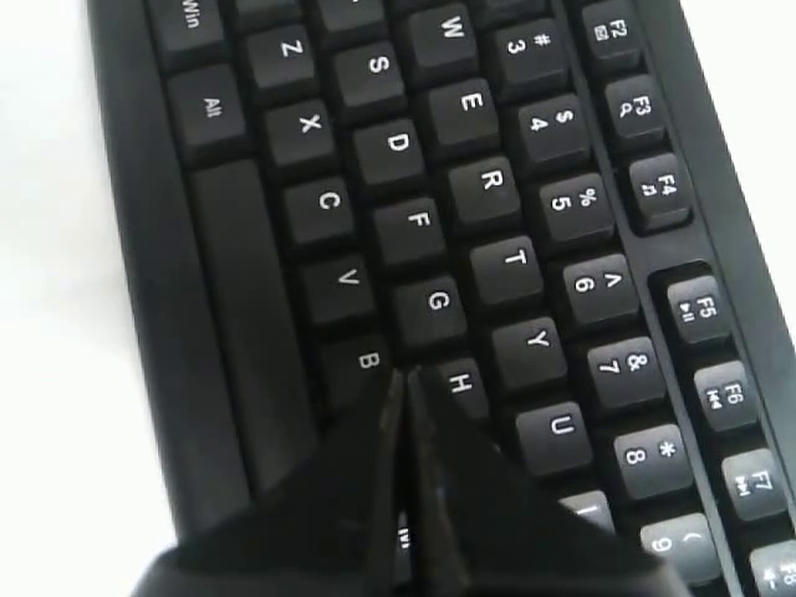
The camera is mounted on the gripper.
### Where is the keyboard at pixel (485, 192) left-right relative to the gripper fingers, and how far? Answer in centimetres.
1.9 centimeters to the right

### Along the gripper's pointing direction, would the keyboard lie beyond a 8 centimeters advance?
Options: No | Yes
No

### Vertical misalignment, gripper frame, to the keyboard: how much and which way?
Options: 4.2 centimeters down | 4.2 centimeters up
4.2 centimeters up

